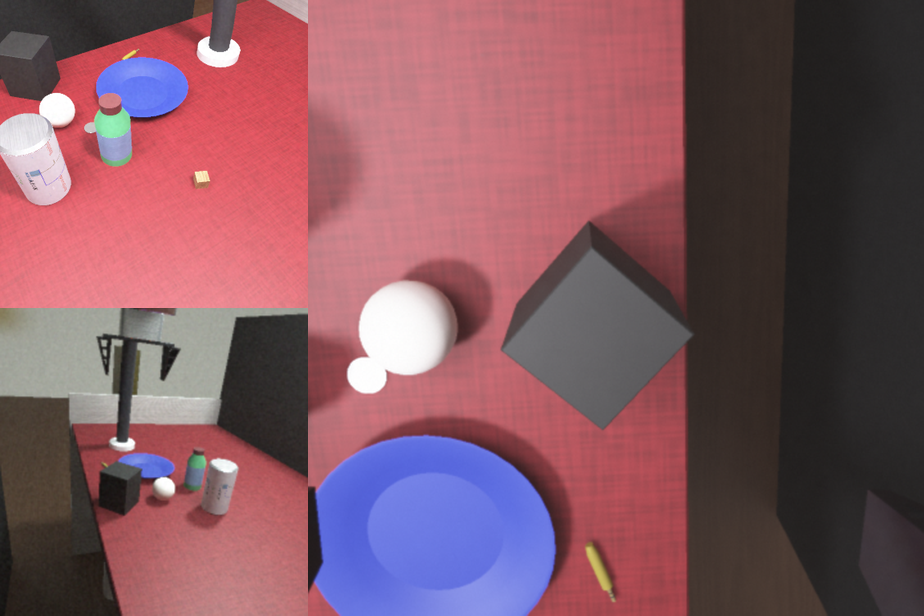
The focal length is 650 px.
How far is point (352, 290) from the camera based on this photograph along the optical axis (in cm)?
40.8

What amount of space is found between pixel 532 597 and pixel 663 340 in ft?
0.782

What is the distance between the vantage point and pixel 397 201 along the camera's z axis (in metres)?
0.394

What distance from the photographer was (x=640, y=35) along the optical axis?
0.377m

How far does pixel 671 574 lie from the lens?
47.9 cm

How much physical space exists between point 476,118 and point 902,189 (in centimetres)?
54.1

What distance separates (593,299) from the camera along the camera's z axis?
323 millimetres

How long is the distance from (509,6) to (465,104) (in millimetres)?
60

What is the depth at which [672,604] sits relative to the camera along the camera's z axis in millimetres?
486

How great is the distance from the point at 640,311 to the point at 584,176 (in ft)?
0.371

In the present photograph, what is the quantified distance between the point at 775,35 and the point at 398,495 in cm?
95.1

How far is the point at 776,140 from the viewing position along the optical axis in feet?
3.675

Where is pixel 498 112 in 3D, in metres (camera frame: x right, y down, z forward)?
(-0.070, -0.117, 0.384)

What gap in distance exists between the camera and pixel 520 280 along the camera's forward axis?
41.2 centimetres

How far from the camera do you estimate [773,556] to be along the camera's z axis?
135.0cm

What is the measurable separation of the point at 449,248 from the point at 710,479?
1.009 metres

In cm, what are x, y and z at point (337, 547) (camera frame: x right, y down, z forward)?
(-19.3, 16.6, 44.2)

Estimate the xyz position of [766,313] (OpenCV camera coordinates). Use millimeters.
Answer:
(279, 11, 1205)

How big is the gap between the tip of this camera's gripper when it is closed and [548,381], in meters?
0.215
